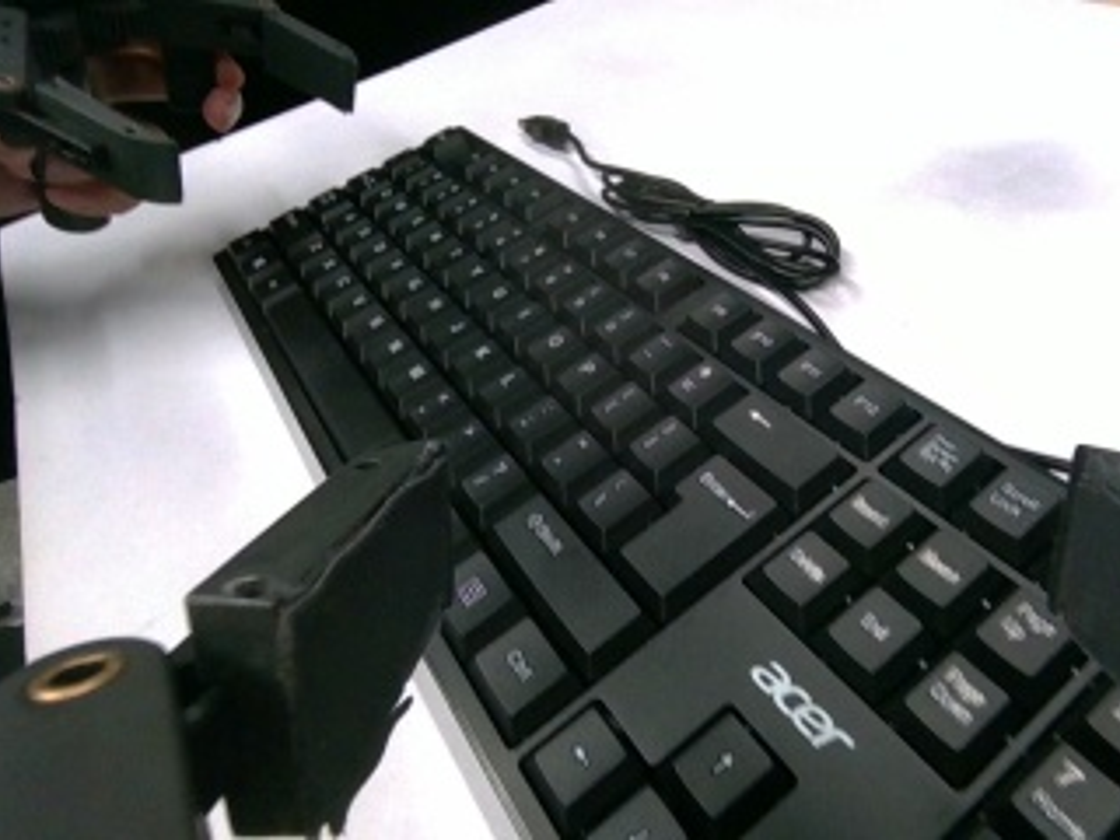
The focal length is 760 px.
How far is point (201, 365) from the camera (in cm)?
29.6
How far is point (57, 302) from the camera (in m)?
0.361
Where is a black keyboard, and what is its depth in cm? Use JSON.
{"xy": [754, 652], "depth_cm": 15.1}
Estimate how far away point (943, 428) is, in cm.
17.3
